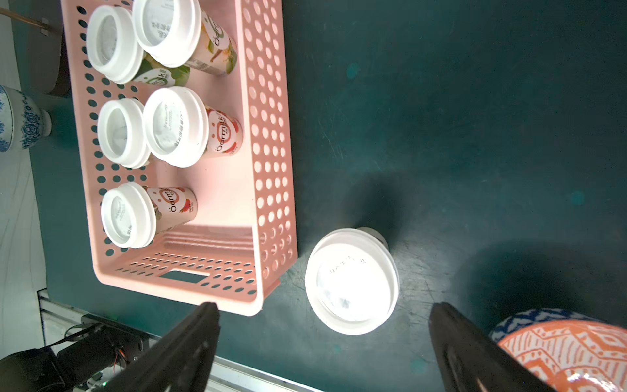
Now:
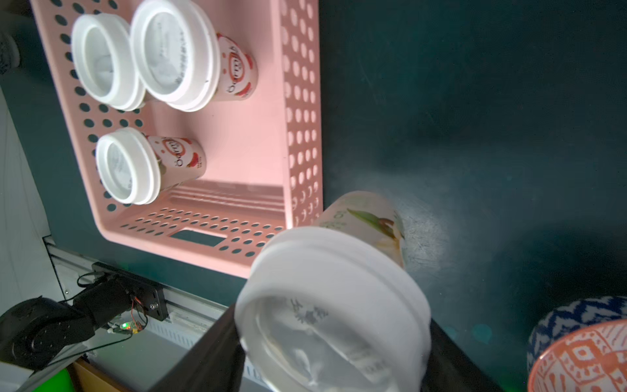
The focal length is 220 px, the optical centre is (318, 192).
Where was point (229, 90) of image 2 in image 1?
[217, 149]
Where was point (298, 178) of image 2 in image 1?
[268, 217]
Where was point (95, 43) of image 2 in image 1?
[116, 119]
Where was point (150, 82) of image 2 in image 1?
[154, 145]
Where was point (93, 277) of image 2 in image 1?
[80, 330]
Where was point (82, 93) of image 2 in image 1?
[100, 156]
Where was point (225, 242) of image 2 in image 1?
[207, 279]
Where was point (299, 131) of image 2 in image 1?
[268, 179]
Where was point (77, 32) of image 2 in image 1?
[103, 111]
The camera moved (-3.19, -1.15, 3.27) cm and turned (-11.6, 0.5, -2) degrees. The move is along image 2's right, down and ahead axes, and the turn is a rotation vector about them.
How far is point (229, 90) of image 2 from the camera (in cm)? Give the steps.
Same point in image 1: (217, 149)
Lens distortion: small, but non-square pixels can throw off triangulation
Estimated depth ≈ 19.5 cm
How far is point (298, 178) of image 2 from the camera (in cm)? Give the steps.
Same point in image 1: (268, 217)
Lens distortion: small
Corrected for the turn = (268, 217) rotated by (11.6, -0.5, 2) degrees = (266, 171)
Parallax in x = 266 − 298 = -32 px
Pixels from centre = 266 − 318 = -52 px
Depth = (focal length × move right − pixels from centre × move ahead) / parallax = (220 × (-3.19) − (-52) × 3.27) / (-32) = (-701.8 − (-170.04)) / (-32) = -531.76 / (-32) = 16.6 cm
